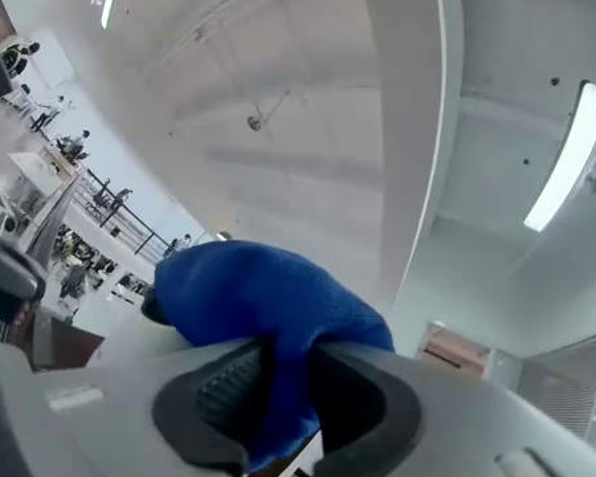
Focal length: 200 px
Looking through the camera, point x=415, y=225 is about 111.8 centimetres away.
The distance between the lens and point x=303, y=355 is 9.4 centimetres.
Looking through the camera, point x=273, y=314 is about 10.1 centimetres away.
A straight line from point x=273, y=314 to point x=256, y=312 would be 1.0 centimetres long.
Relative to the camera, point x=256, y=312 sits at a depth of 10.2 centimetres.
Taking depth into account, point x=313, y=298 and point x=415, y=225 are 123.9 centimetres apart.
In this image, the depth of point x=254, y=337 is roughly 9.8 centimetres.
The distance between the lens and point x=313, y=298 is 10.4 centimetres.
